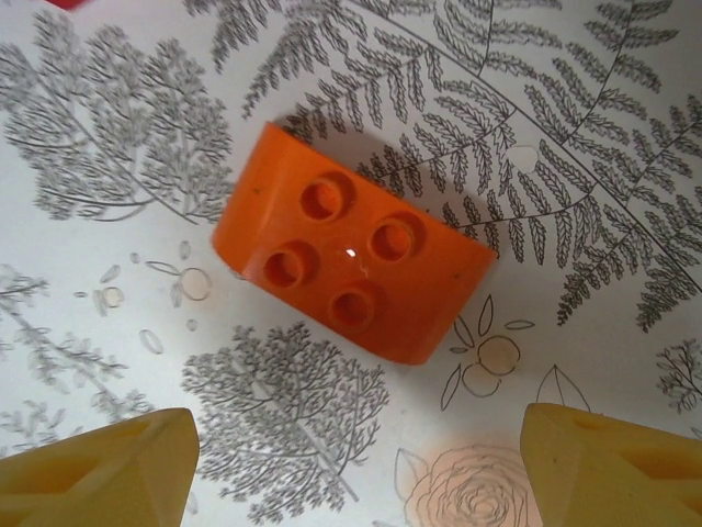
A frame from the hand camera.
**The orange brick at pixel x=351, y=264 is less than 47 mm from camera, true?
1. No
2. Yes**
1

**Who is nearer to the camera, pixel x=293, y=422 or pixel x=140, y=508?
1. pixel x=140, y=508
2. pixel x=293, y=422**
1

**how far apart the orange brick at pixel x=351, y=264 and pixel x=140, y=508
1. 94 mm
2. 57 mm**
2

